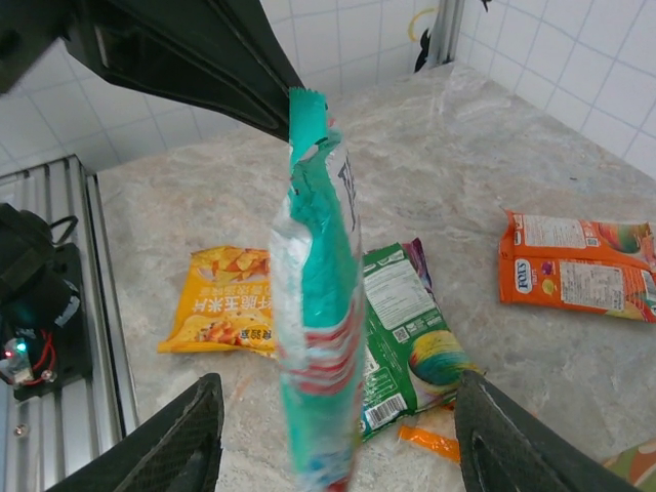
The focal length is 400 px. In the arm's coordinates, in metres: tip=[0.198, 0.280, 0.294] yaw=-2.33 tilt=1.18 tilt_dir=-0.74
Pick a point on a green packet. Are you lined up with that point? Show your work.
Green packet: pixel (400, 318)
Spot straight below the gripper: (347, 448)
Offset right in the picture ≈ 0.045 m
Offset up in the picture ≈ 0.163 m
Picture right, in the arm's axes = (cos(yaw), sin(yaw)) = (cos(-2.33), sin(-2.33)) = (-0.688, -0.725)
Picture up, in the arm's axes = (-sin(yaw), cos(yaw)) = (0.725, -0.688)
Move = offset right * picture right + offset up * picture up = 0.045 * (-0.688, -0.725) + 0.163 * (0.725, -0.688) = (0.087, -0.145) m
New position = tip + move = (0.198, 0.280) + (0.087, -0.145) = (0.285, 0.135) m
Length of the move = sqrt(0.087^2 + (-0.145)^2) = 0.169 m
Lined up (within 0.02 m)? 0.169 >= 0.02, so no
